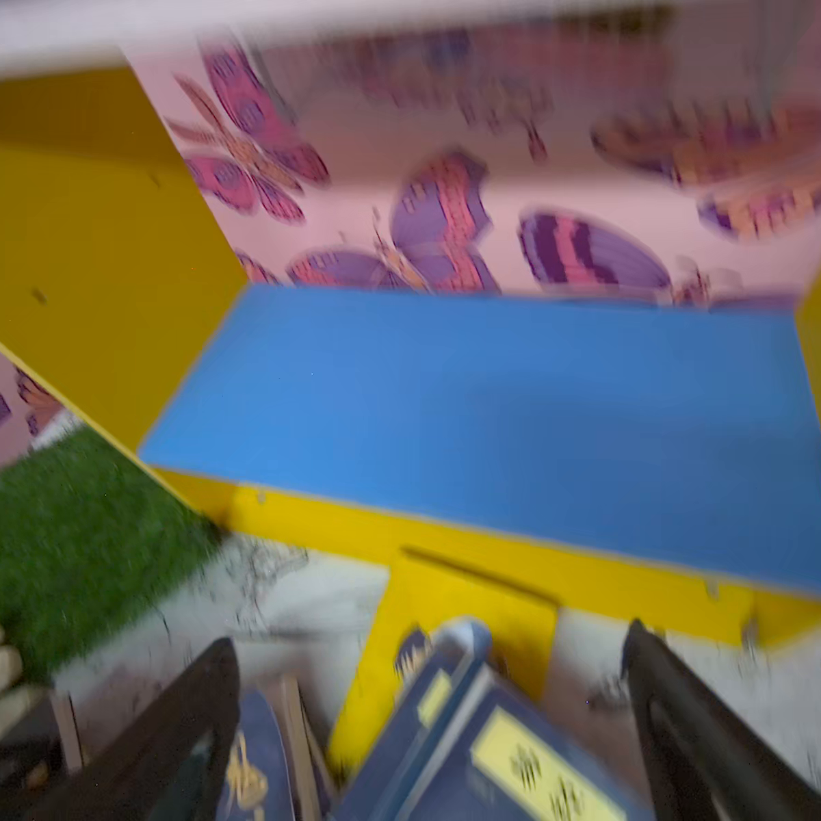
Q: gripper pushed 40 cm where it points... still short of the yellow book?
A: No
